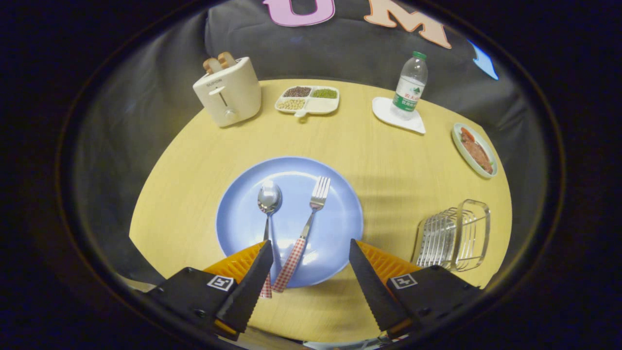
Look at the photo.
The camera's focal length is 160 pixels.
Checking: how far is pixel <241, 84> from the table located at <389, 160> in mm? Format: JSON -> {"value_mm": 356}
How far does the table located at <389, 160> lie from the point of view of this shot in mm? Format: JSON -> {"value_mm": 274}
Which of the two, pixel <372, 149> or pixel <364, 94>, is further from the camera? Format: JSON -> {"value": "pixel <364, 94>"}
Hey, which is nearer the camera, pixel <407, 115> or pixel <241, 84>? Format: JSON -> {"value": "pixel <241, 84>"}
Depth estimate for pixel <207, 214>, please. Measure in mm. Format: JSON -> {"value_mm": 236}
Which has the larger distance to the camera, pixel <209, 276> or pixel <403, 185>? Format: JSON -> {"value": "pixel <403, 185>"}
